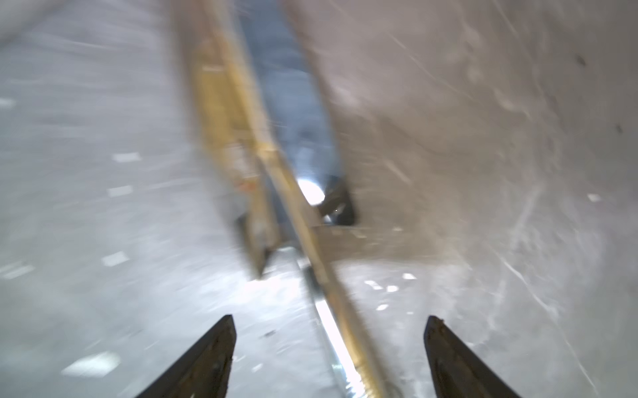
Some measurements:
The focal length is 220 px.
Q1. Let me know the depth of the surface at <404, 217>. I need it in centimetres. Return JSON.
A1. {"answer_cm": 14.0}

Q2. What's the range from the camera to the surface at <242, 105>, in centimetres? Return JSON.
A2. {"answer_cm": 11.8}

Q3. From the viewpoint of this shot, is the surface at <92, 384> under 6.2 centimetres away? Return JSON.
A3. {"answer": false}

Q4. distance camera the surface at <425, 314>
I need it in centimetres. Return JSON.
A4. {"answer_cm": 15.2}

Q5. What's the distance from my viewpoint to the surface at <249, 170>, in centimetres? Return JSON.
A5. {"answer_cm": 12.3}

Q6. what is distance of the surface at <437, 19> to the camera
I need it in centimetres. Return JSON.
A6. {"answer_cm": 12.4}

